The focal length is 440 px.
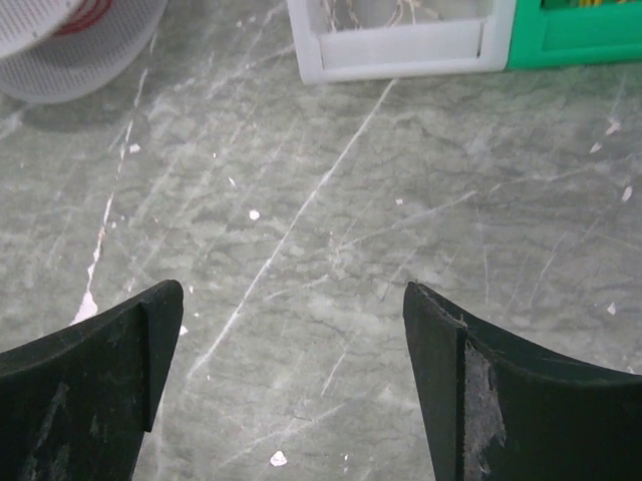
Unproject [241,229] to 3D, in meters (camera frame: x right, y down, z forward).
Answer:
(-0.055, -0.007, 0.300)

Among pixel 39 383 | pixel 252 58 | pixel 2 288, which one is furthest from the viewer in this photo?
pixel 2 288

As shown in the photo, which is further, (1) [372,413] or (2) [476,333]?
(1) [372,413]

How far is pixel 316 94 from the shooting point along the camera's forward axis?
0.987 feet

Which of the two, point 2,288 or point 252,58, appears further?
point 2,288

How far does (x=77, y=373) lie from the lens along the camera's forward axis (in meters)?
0.081

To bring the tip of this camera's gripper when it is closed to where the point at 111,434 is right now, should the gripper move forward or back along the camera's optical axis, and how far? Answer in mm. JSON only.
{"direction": "back", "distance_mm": 54}

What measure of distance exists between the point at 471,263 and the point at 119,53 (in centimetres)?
30.7

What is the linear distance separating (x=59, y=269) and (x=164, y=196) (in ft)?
0.335

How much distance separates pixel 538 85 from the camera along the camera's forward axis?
0.271 m

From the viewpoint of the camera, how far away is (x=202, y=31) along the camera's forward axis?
326 millimetres

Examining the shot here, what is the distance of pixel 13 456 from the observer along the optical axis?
64 mm

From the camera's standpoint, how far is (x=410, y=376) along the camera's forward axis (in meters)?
0.266

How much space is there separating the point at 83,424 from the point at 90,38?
35.9cm

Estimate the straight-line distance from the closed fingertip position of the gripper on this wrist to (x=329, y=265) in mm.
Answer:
136

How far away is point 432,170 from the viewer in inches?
10.95

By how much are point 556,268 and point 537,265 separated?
0.010 meters

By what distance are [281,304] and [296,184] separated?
0.081m

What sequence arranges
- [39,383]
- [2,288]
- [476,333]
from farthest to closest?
1. [2,288]
2. [476,333]
3. [39,383]

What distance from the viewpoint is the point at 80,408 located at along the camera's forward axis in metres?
0.082

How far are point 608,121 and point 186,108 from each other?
279 millimetres

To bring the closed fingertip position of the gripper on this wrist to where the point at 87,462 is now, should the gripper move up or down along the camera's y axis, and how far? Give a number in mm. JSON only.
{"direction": "down", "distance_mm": 26}

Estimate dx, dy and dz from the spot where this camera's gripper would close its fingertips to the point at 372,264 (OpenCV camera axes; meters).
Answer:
(0.043, -0.003, 0.130)

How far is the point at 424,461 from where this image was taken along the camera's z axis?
25.9 centimetres

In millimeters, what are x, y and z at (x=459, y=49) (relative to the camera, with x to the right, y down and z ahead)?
(78, -108, 246)

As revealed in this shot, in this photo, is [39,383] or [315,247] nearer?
[39,383]

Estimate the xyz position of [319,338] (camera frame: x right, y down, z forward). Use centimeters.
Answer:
(-0.1, 6.3, 28.0)
